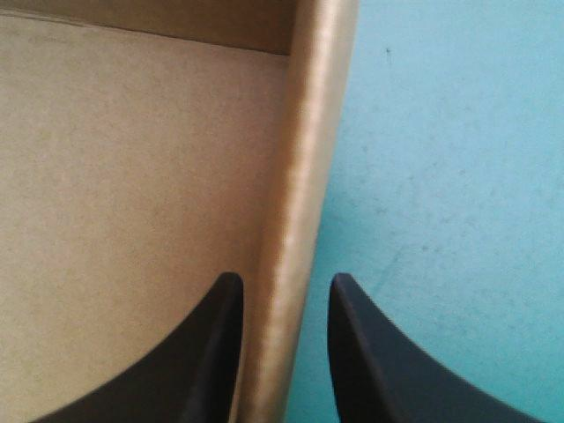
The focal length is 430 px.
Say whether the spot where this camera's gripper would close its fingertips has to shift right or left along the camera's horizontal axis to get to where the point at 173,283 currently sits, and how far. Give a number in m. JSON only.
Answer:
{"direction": "left", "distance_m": 0.049}

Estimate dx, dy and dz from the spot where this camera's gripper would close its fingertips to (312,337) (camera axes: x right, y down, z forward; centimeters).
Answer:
(1.3, 3.4, 7.7)

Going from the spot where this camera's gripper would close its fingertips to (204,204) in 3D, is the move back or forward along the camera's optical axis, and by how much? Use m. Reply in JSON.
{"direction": "forward", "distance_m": 0.066}

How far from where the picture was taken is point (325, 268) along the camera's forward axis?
19.5 cm

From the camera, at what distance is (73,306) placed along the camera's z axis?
19.3 centimetres

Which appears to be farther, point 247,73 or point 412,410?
point 247,73

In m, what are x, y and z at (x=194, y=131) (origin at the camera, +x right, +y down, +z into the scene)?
(-0.037, -0.025, 0.183)

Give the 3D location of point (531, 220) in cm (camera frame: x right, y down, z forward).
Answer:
(11.0, 1.3, 19.3)

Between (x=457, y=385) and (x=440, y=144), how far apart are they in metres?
0.135

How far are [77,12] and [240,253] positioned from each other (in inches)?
4.51

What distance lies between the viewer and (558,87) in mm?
187

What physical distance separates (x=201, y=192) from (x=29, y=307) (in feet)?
0.301

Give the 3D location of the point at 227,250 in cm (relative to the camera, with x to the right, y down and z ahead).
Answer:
(-2.3, 2.6, 19.0)

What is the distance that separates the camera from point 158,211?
18.9 centimetres

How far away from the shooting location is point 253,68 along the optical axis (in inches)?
7.03

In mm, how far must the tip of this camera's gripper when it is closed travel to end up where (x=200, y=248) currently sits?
78

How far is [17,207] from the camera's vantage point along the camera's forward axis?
188 millimetres

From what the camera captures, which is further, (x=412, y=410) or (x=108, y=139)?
(x=108, y=139)

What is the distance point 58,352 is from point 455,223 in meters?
0.185

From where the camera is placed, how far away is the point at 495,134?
0.189m

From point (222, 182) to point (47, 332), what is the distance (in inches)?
4.05

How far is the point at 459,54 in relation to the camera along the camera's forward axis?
185mm

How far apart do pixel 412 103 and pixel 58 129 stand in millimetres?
150

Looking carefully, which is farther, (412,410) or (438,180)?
(438,180)

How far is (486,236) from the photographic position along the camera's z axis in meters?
0.194
